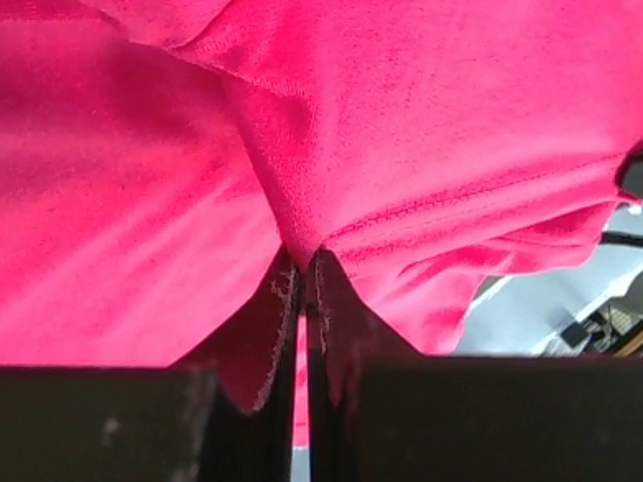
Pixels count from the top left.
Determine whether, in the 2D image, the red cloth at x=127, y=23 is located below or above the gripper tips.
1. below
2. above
2. above
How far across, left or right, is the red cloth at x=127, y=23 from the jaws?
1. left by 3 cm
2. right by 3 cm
1. left by 3 cm
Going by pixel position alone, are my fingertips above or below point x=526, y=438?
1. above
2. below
1. above
